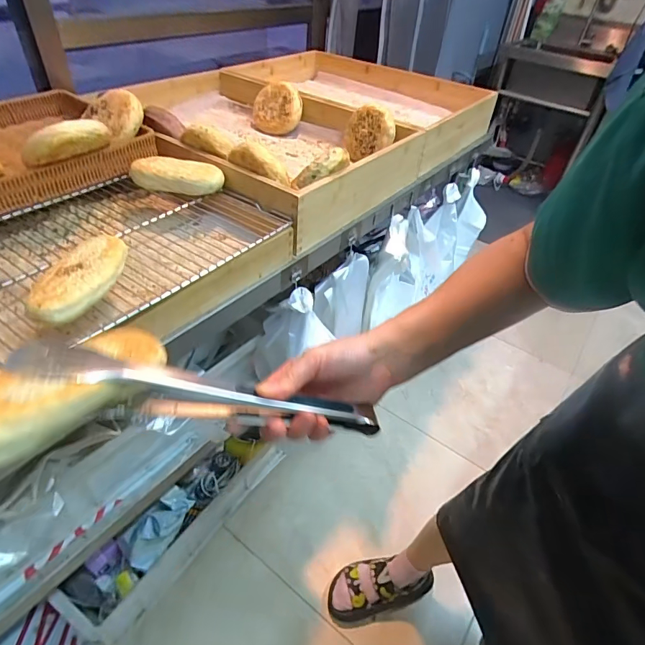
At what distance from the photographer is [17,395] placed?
0.871 ft

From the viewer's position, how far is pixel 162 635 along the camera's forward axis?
92.1 centimetres

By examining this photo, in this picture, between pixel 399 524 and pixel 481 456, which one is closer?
pixel 399 524

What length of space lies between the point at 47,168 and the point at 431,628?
1.16 metres

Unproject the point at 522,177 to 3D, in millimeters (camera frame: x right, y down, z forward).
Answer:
(1193, -867, 2547)

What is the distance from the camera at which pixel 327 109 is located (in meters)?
1.02

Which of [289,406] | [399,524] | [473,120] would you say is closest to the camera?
[289,406]

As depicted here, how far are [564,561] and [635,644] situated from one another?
9.4 centimetres

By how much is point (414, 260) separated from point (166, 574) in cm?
87.8

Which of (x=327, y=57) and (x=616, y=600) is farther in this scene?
(x=327, y=57)

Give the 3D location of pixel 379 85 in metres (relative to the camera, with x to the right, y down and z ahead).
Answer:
(0.172, -0.712, 1.280)

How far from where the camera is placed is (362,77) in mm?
1304

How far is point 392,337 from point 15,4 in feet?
3.08

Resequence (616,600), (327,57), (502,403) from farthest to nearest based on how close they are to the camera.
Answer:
(502,403), (327,57), (616,600)

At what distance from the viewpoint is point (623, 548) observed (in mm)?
453

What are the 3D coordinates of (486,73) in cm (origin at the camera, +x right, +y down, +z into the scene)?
(78.9, -120.1, 205.3)

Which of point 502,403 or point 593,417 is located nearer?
point 593,417

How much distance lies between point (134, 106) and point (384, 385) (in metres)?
0.66

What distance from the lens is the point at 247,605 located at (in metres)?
0.99

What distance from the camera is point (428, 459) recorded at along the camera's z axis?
4.060ft

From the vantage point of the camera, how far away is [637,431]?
41.7 centimetres

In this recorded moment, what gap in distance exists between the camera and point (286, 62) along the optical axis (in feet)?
4.17

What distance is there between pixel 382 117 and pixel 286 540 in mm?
1024
